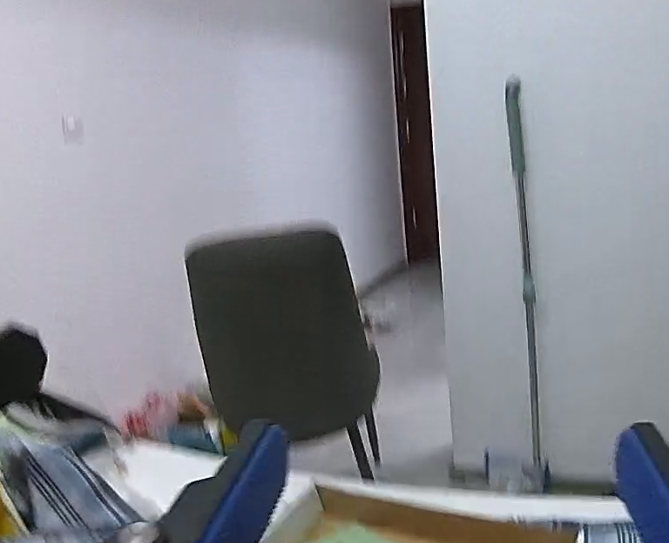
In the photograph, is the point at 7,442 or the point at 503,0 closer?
the point at 7,442

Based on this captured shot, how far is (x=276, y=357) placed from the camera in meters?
1.197

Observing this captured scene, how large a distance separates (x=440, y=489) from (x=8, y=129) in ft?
6.177

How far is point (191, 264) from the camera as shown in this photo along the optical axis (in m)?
1.130

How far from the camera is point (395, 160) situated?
4.270 metres

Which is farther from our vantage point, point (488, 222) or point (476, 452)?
point (476, 452)

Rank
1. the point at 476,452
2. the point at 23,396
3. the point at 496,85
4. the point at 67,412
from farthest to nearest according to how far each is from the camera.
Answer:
the point at 476,452, the point at 496,85, the point at 67,412, the point at 23,396

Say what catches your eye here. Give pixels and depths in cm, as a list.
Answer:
- chair [284, 331]: 117.4 cm

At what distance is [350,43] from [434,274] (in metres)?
1.872

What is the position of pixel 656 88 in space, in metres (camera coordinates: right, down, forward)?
(0.745, -0.452, 1.055)

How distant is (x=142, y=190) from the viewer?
6.901 feet

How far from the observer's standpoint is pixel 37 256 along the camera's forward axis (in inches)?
65.97

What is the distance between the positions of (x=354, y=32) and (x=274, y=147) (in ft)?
4.327

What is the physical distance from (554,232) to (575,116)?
1.001 ft

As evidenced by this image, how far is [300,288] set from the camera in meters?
1.141

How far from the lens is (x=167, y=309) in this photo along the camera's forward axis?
2256 mm

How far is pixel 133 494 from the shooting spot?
48.6cm

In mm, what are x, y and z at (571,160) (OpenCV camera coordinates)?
(575, -281, 1211)
